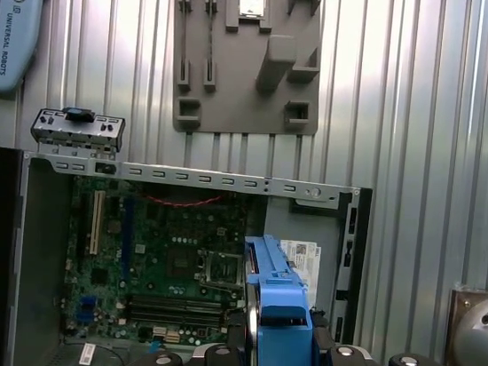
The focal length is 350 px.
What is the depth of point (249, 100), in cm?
49.6
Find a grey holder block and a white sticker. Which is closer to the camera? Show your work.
Grey holder block: at (279, 60), depth ≈ 36.2 cm
White sticker: at (90, 347), depth ≈ 44.0 cm
Compare the depths: 36.2 < 44.0
Answer: grey holder block
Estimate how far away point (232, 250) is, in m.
0.490
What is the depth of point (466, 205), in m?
0.529
